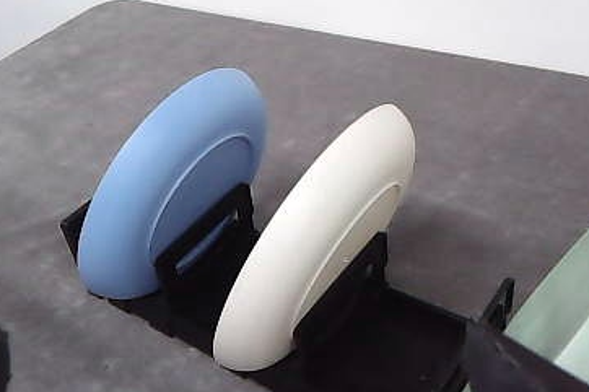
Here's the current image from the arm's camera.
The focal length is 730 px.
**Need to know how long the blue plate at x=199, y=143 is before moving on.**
18.5 centimetres

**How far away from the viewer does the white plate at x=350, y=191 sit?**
41.1 centimetres

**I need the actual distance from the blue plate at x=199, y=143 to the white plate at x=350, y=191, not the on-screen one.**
12.8 centimetres

